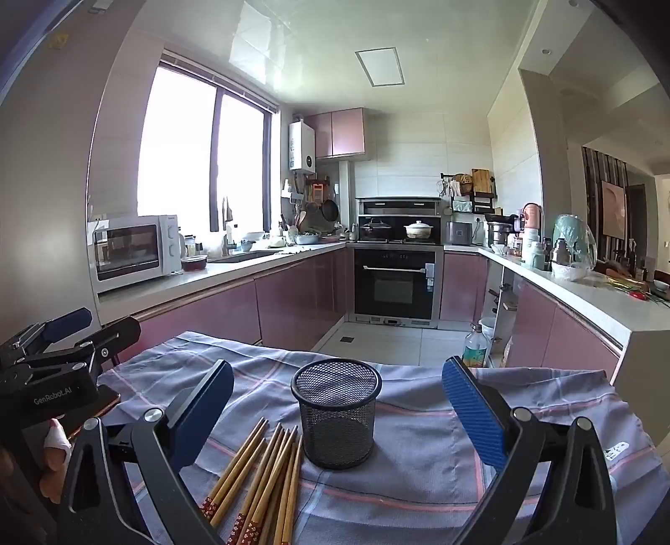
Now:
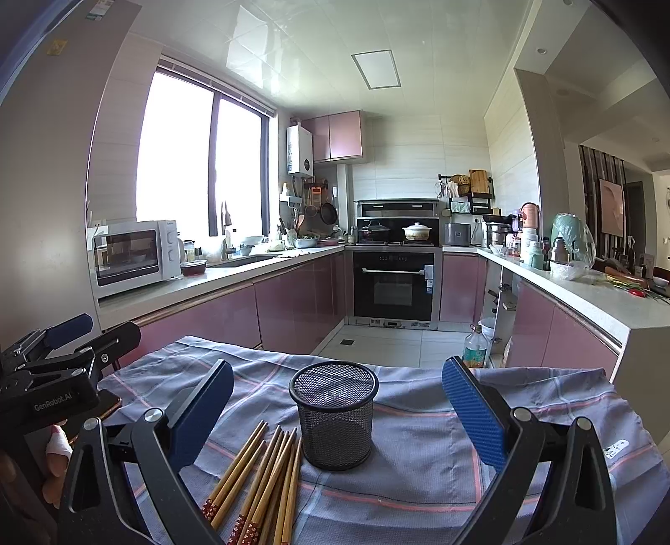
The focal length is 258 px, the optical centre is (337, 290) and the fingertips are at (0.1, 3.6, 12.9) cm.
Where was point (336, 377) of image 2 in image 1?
[338, 375]
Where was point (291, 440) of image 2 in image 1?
[292, 438]
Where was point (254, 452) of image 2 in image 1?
[254, 450]
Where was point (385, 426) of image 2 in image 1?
[386, 425]
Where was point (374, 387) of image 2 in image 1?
[378, 385]
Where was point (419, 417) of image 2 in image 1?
[421, 416]
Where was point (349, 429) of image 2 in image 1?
[351, 428]
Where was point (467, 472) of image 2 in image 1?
[469, 471]
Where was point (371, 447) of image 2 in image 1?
[373, 445]
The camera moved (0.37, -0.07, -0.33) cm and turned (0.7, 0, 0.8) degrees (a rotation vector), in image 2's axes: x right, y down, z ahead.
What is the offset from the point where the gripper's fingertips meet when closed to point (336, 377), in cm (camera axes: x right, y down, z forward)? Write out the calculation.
In image 1: (338, 375)
Lens distortion: small
Without the rotation = (338, 375) rotated by (-0.7, 0, -0.8) degrees = (339, 378)
Disparity in x = 339 - 336 = 3 px, too small to triangulate
Depth ≈ 27.5 cm
Right of the camera ≈ 0.0 cm
Down from the camera ≈ 9.7 cm
From the fingertips = (right, down, depth) - fingertips = (0.0, 9.7, 27.5) - (0.1, 3.6, 12.9) = (-0.1, 6.1, 14.6) cm
Would closing now pinch that exact spot? no
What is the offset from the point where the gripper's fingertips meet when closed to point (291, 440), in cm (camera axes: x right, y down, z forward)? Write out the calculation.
In image 1: (292, 438)
Lens distortion: too large to triangulate
Depth ≈ 26.5 cm
Right of the camera ≈ -5.4 cm
Down from the camera ≈ 17.8 cm
From the fingertips = (right, down, depth) - fingertips = (-5.4, 17.8, 26.5) - (0.1, 3.6, 12.9) = (-5.5, 14.2, 13.6) cm
Would closing now pinch that exact spot? no
